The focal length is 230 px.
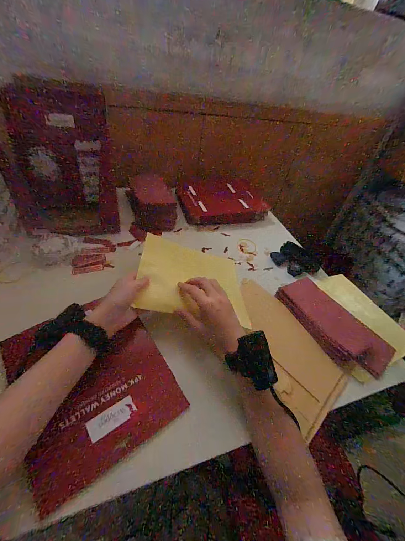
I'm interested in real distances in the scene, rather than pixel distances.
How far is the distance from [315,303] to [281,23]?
0.74 m

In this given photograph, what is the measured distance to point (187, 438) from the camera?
0.32 m

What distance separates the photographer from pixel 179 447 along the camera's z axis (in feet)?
1.01

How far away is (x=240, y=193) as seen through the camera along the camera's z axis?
2.376ft

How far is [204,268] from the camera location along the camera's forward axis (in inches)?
20.78

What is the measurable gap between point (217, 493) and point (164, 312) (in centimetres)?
24.3

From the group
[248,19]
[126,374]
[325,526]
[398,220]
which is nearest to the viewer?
[325,526]

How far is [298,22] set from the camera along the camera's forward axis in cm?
64.6

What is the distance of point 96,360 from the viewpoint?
329 mm

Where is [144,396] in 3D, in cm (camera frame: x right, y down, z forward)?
(-8.4, 18.3, 33.7)

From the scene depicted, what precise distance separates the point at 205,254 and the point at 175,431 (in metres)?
0.38

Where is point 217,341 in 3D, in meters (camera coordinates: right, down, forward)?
(0.024, 0.113, 0.374)

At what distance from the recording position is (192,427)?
323 millimetres

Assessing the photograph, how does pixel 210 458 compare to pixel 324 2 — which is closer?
pixel 210 458

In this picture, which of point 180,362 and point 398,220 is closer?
point 180,362

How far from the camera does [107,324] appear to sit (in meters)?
0.35

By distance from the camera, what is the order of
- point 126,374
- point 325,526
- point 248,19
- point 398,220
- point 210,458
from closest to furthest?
point 325,526 → point 210,458 → point 126,374 → point 248,19 → point 398,220

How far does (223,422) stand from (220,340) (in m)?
0.11

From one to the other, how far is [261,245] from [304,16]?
632 millimetres

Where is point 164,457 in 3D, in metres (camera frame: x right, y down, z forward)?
(-0.048, 0.240, 0.298)

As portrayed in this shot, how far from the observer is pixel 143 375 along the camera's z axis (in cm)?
35.1

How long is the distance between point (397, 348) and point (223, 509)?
43.7 cm

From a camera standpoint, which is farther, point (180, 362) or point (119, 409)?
point (180, 362)
